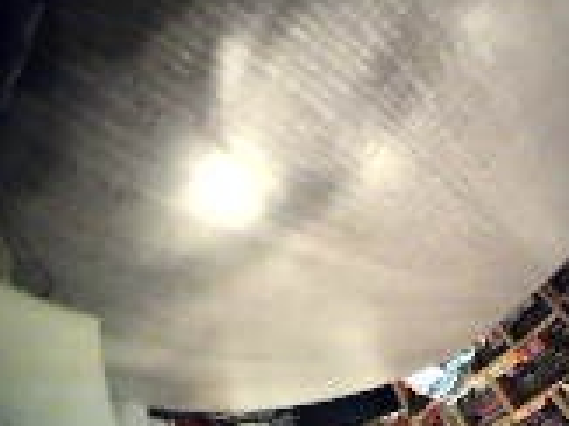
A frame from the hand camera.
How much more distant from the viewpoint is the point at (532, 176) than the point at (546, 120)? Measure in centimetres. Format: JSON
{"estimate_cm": 2.7}

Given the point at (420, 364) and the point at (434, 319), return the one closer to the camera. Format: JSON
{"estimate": "point at (434, 319)"}

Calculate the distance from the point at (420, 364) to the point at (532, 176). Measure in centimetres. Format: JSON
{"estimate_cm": 37.1}

